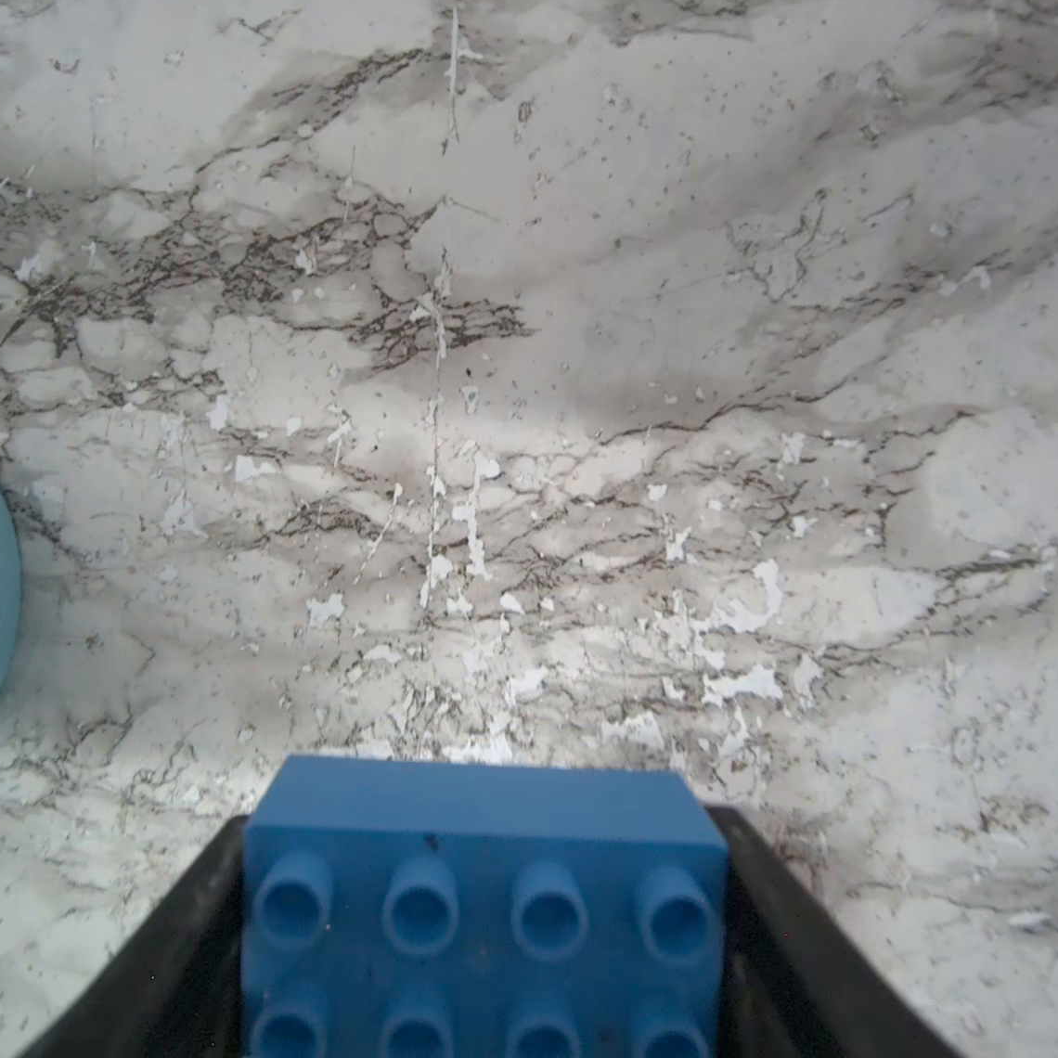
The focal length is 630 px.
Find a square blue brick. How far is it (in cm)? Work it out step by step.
Pixel: (482, 912)
Endpoints: (246, 906), (722, 915)
Size in pixels = √((722 − 246)² + (915 − 906)²) = 476 px
True size ≈ 4.9 cm
Depth = focal length × true size ÷ size in pixels = 630 × 4.9 ÷ 476 = 6.5 cm
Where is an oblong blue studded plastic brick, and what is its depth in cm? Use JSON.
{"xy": [419, 912], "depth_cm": 6.3}
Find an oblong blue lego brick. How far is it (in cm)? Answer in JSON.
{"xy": [290, 912], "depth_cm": 6.7}
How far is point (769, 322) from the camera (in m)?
0.22
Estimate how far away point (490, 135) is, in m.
0.23
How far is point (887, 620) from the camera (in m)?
0.22
